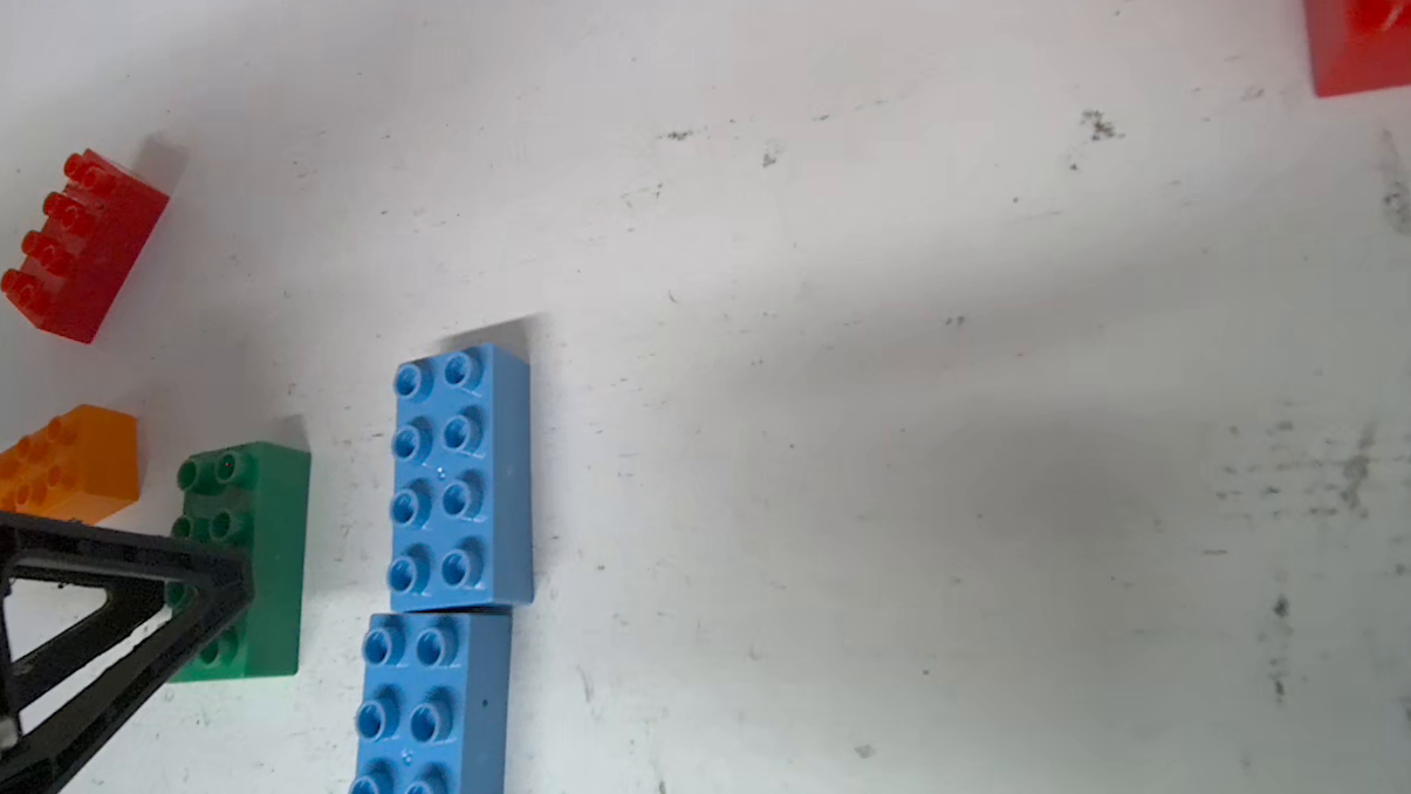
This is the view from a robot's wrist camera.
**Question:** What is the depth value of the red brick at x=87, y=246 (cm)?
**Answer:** ~29.8 cm

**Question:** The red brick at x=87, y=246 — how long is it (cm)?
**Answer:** ~6.4 cm

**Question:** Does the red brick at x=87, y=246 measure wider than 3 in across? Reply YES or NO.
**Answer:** NO

